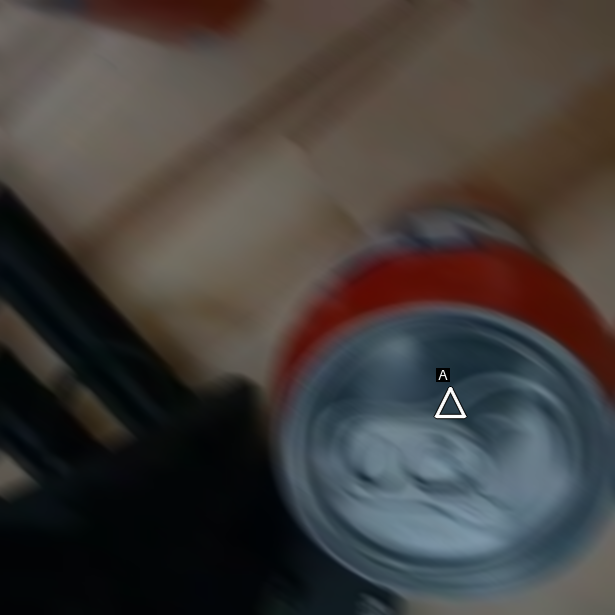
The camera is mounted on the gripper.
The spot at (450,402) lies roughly 0.02 m from the fingertips.
